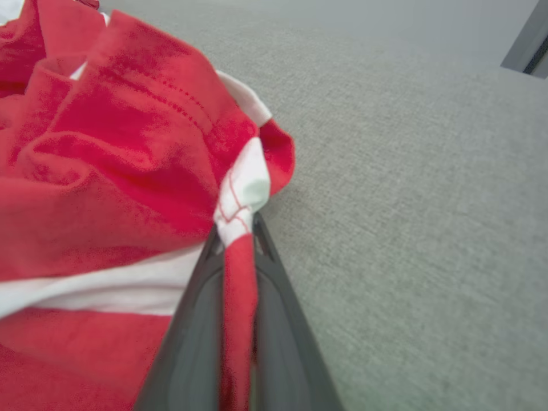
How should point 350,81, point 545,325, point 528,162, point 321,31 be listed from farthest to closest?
point 321,31, point 350,81, point 528,162, point 545,325

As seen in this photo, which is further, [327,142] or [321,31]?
[321,31]

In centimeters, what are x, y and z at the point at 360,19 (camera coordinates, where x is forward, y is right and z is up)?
(50.8, 15.4, 33.5)

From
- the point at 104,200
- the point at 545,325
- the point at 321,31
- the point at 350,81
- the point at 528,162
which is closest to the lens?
the point at 104,200

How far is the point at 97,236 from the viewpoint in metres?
0.080

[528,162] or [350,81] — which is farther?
[350,81]

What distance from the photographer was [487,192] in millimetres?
134

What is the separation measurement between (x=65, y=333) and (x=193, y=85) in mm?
88

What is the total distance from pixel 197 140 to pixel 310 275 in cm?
6.3

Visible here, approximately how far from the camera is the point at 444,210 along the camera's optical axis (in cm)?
12.6

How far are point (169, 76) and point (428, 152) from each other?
12.9 centimetres

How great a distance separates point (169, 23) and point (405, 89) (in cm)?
22.6

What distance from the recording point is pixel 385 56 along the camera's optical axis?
222 mm

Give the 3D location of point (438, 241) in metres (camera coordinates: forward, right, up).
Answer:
(0.117, 0.065, -0.014)

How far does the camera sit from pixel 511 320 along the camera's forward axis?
0.329ft

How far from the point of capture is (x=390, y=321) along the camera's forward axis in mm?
98

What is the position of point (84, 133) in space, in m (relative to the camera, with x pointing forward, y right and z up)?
(0.080, -0.059, 0.023)

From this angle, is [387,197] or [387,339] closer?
[387,339]

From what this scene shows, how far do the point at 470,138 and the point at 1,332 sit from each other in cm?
22.1

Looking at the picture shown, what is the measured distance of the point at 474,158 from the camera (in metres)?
0.147

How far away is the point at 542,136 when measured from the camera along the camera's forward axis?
6.46 inches

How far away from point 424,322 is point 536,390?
0.117ft

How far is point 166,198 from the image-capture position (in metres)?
0.088
